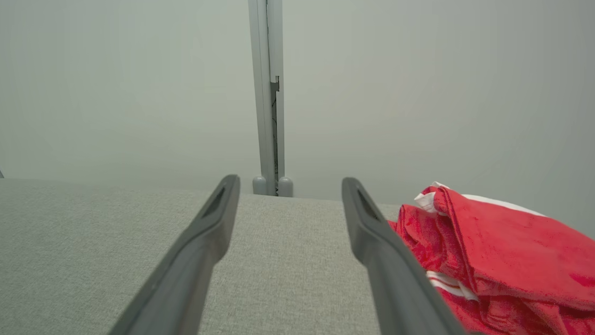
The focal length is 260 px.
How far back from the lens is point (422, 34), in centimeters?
49.5

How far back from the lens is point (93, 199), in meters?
0.388

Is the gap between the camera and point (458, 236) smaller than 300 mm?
Yes

